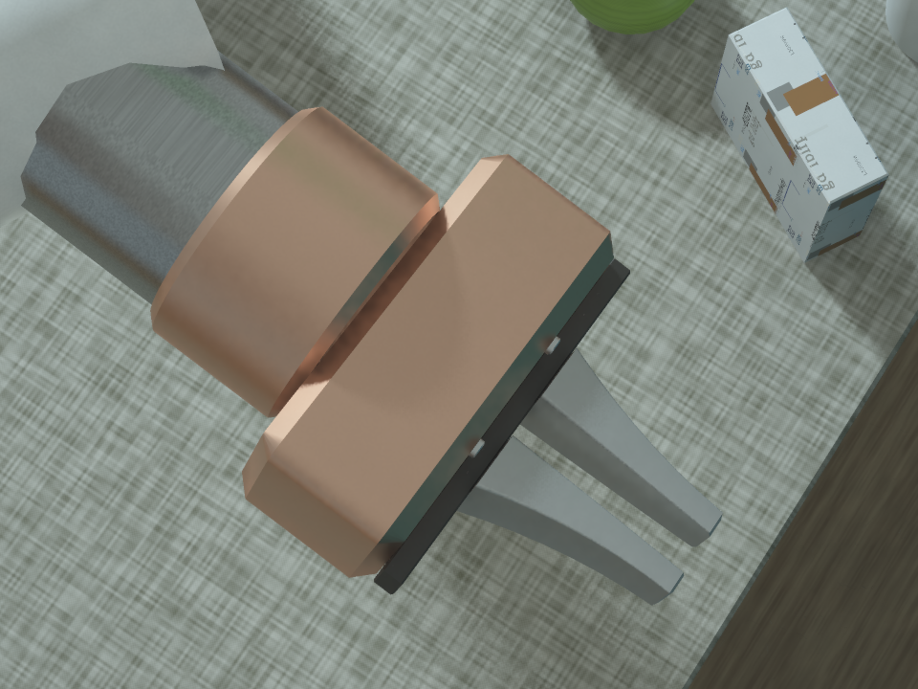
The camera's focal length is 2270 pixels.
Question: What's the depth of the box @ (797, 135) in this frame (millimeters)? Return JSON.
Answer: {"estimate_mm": 909}

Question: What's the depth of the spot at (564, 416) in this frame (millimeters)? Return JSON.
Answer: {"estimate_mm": 559}

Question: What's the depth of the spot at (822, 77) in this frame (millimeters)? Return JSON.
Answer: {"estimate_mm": 916}

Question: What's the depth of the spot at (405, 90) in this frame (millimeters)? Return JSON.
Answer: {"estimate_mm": 993}

